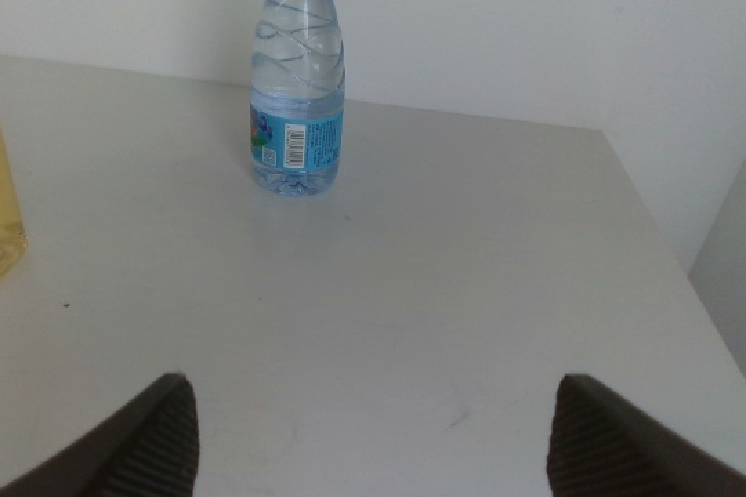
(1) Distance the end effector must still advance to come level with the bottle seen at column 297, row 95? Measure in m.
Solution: Approx. 0.310 m.
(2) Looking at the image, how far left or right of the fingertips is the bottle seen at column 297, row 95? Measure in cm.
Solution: Left 3.7 cm.
